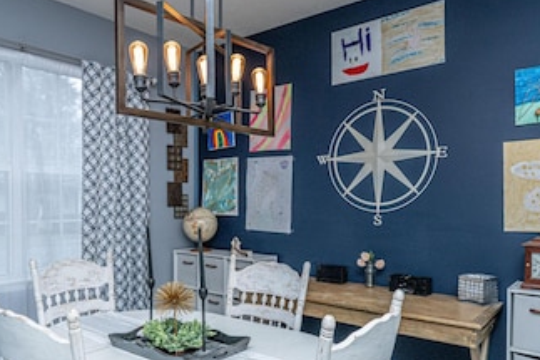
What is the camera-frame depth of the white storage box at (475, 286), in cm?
253.3
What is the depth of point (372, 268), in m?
3.018
